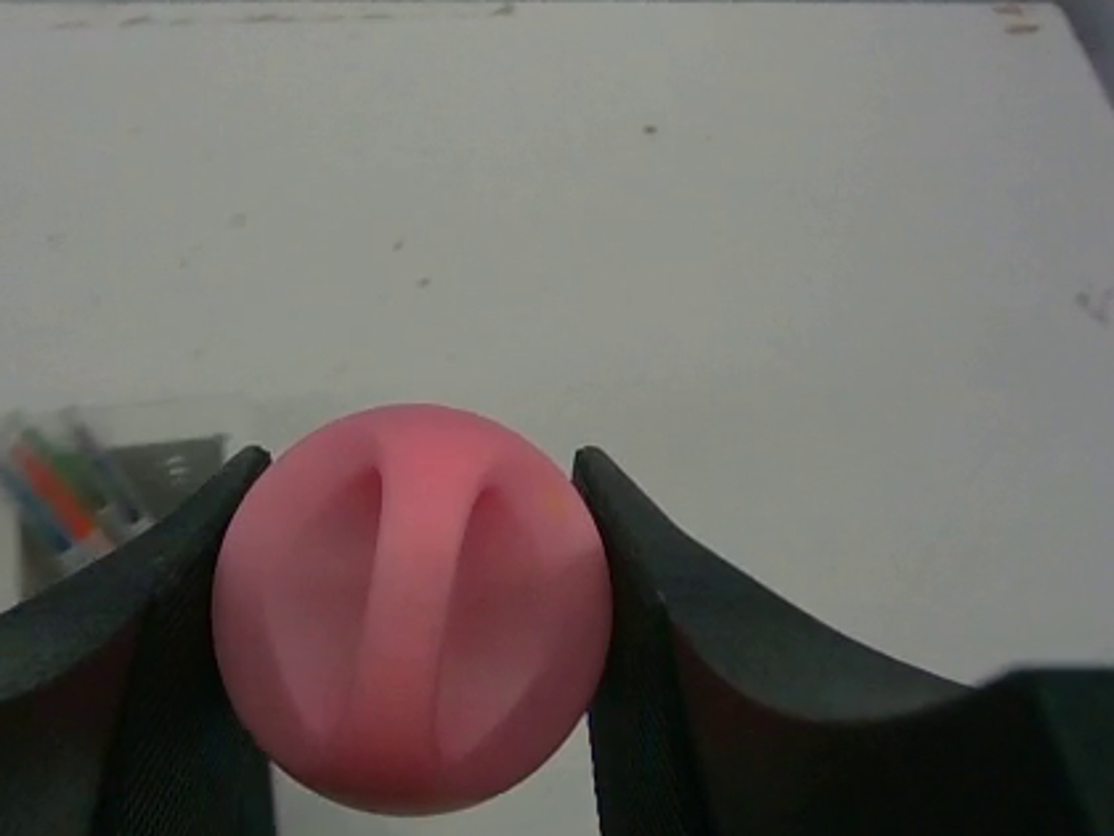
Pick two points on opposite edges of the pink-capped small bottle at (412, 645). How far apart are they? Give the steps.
Actual size ≈ 4.2 cm
Opposite edges: (412, 404), (412, 813)
Size in pixels = 813 - 404 = 409 px
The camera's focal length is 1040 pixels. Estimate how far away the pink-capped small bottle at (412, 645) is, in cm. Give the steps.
Depth = focal length * actual size / size in pixels = 1040 * 4.2 / 409 = 10.7 cm
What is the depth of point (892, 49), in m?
0.738
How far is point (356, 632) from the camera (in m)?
0.102
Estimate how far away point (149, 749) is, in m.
0.088
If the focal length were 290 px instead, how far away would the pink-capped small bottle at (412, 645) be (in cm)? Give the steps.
Depth = focal length * actual size / size in pixels = 290 * 4.2 / 409 = 3.0 cm
